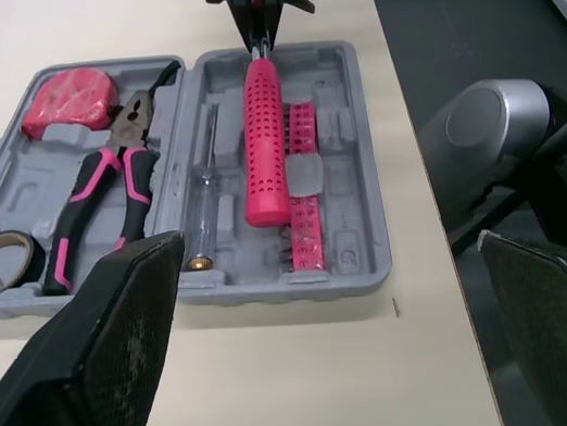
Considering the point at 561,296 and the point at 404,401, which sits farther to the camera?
the point at 404,401

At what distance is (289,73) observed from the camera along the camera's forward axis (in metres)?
0.319

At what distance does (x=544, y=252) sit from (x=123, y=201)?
23.7cm

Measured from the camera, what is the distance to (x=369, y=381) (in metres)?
0.199

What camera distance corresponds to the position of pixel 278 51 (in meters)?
0.314

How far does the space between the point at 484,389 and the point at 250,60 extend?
0.260 meters

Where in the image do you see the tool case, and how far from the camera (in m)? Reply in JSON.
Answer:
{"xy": [360, 137], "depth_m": 0.265}

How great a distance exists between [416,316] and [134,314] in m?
0.173

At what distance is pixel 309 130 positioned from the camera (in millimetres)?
272

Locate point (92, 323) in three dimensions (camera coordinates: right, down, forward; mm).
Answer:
(-28, 16, 63)

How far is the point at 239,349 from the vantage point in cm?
21.3

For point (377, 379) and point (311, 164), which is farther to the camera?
point (311, 164)

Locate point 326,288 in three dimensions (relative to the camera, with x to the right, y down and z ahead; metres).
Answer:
(0.021, 0.037, 0.211)

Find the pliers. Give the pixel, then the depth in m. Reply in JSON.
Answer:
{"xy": [100, 197], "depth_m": 0.269}

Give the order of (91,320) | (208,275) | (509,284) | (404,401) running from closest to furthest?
(91,320), (509,284), (404,401), (208,275)

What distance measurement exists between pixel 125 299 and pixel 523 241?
0.257ft

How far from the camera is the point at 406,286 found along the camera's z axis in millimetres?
223

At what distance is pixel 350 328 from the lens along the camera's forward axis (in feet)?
0.700

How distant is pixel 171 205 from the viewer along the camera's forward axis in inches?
9.78
